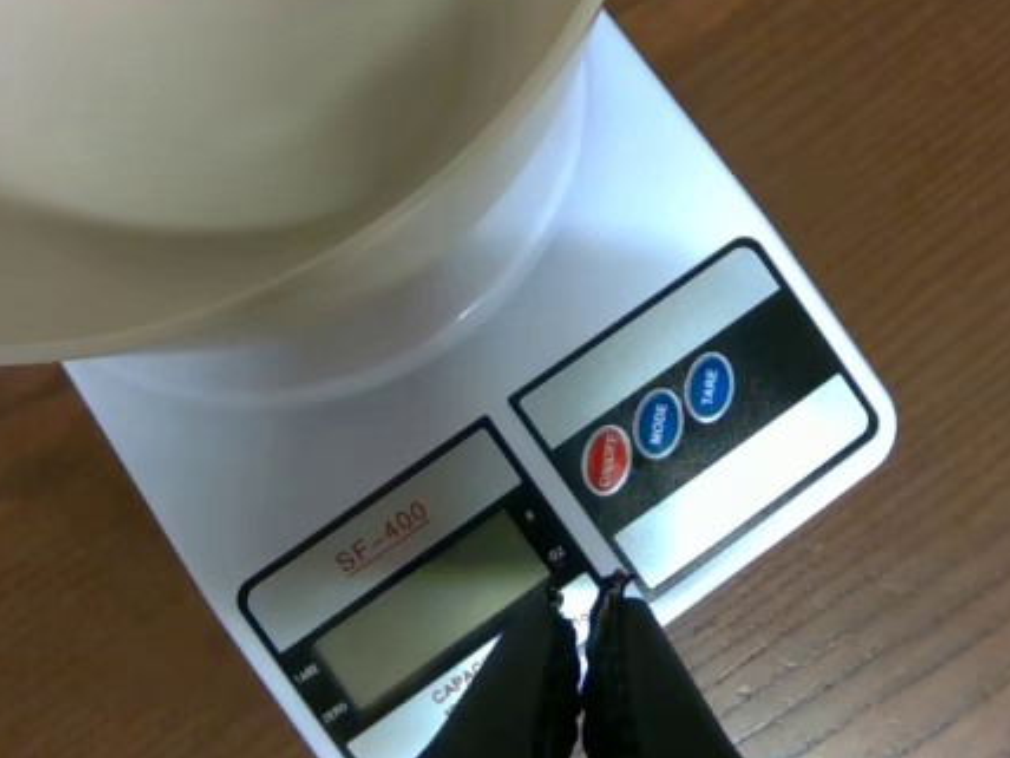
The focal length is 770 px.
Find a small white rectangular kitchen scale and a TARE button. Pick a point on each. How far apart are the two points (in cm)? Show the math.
Small white rectangular kitchen scale: at (657, 412), depth: about 17.2 cm
TARE button: at (709, 381), depth: about 17.3 cm
Offset across the image: about 1.4 cm
Depth offset = 17.3 - 17.2 = 0.1 cm
Total distance = sqrt(offset across the image^2 + depth offset^2) = sqrt(1.4^2 + 0.1^2) = 1.4 cm
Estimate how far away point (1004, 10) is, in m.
0.21
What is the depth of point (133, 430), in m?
0.17
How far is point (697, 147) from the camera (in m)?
0.18
